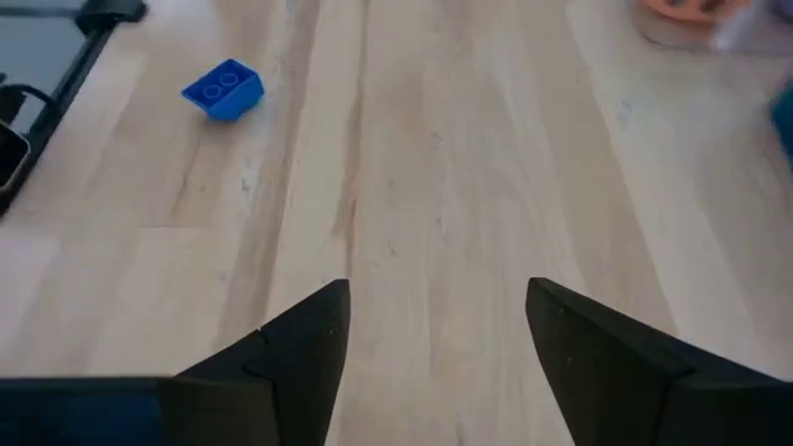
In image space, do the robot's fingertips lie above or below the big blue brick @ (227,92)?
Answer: below
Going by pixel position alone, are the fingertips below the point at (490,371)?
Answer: no
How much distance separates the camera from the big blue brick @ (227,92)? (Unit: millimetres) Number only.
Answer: 296
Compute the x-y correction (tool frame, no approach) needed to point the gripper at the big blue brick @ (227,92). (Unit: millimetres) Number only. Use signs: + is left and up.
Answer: +138, +45
